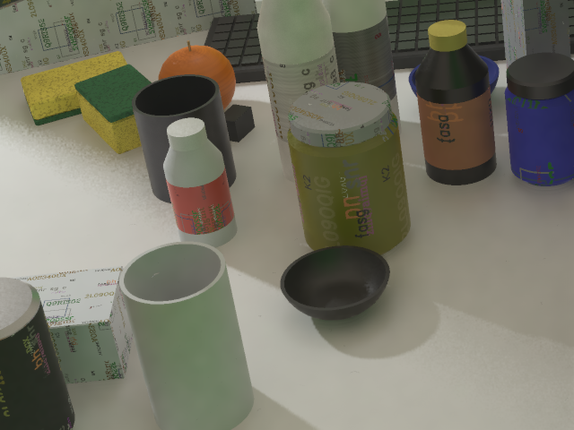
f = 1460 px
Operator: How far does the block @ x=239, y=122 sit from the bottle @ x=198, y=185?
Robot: 7.1 inches
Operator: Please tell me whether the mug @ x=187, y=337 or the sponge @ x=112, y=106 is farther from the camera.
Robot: the sponge
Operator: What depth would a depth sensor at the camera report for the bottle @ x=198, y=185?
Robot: 45.1 inches
